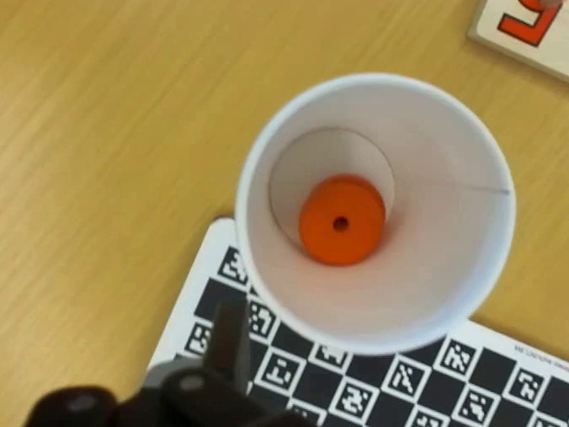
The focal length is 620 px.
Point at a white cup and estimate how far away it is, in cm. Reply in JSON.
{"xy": [374, 306], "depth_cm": 22.7}
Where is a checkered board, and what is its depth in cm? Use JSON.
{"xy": [475, 395], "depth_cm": 31.1}
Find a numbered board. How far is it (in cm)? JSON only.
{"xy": [561, 37], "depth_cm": 28.4}
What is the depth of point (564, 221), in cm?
31.0
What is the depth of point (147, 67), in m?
0.28
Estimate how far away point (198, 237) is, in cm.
29.7
